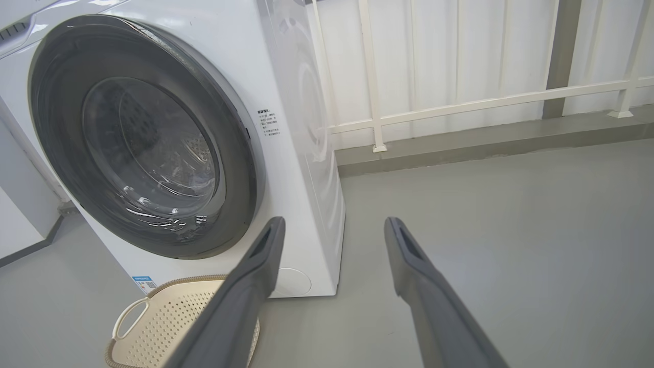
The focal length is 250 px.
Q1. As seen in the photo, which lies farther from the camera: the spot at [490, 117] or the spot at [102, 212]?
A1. the spot at [490, 117]

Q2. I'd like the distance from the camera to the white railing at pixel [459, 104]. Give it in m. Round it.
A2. 1.16 metres

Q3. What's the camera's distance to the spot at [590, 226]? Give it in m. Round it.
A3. 0.65 metres

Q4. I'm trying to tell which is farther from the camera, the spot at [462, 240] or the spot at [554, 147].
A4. the spot at [554, 147]

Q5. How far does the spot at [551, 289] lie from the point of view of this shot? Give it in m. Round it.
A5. 0.53 metres

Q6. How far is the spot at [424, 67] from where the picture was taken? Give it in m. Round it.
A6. 1.11 metres

